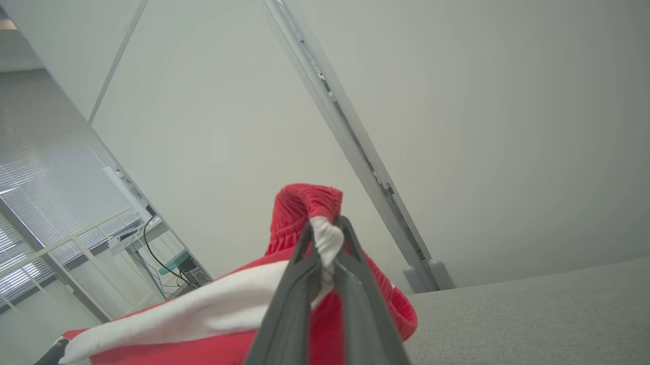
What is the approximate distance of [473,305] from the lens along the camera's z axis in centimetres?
37.6

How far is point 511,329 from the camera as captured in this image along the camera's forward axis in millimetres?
309

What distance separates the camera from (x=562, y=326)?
0.277 m

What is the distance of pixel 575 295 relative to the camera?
11.98 inches

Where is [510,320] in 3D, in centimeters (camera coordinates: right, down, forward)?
(25.2, 18.6, 32.1)

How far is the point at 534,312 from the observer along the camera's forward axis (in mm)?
314

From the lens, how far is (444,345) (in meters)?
0.336

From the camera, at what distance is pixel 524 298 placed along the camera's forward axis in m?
0.340

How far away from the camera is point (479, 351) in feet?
0.996

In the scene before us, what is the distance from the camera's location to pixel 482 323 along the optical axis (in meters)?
0.338

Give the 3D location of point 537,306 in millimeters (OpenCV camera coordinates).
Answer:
(288, 167, 320)
